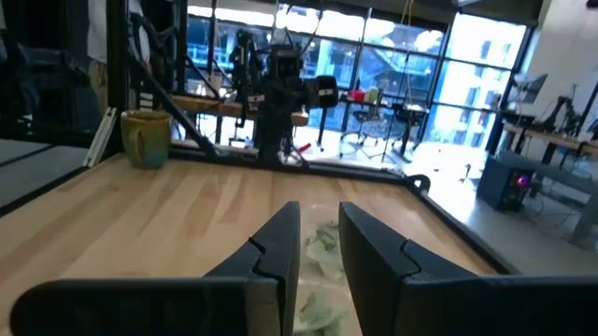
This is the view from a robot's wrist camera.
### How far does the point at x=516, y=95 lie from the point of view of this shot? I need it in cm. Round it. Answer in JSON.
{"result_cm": 373}

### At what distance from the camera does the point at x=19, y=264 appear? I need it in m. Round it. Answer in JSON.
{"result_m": 0.33}

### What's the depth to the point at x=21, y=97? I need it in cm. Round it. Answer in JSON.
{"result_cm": 68}

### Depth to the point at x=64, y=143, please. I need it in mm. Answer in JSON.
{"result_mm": 710}

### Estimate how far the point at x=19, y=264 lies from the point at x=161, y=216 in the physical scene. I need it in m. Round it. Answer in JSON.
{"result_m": 0.17}

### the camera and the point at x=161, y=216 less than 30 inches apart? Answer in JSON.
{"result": true}

